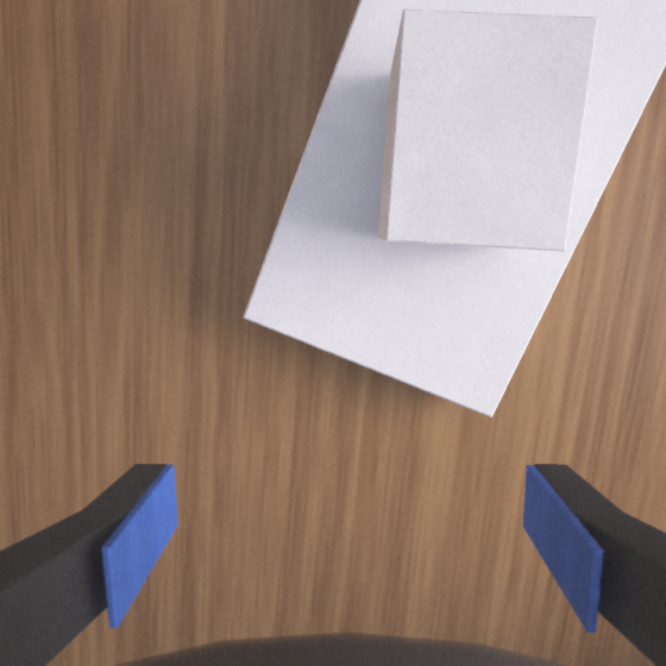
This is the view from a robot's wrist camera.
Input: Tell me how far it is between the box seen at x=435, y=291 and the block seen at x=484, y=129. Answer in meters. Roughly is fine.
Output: Around 0.07 metres.
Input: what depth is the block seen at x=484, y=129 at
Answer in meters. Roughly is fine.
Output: Around 0.13 metres.
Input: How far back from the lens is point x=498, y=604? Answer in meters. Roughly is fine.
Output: Around 0.24 metres.
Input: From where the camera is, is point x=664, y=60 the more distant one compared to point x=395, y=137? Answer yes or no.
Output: Yes.
